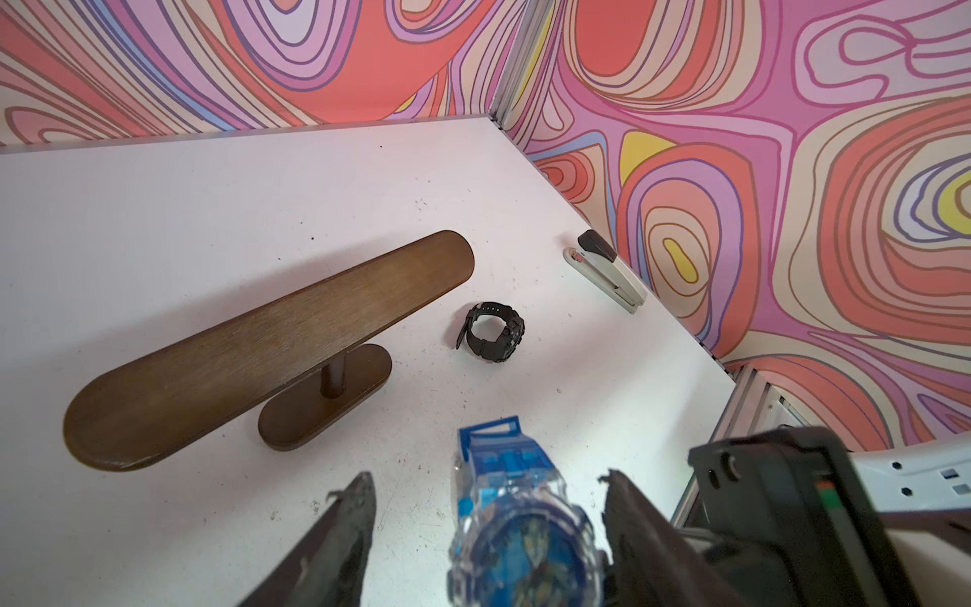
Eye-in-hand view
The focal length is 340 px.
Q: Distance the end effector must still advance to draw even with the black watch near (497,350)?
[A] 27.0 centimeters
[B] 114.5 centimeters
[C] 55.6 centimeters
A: A
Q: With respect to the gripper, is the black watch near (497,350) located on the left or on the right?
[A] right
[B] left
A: A
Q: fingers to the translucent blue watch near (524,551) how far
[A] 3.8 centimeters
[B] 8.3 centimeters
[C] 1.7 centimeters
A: C
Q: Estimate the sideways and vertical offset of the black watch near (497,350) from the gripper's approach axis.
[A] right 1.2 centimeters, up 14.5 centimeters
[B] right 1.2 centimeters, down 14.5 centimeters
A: B
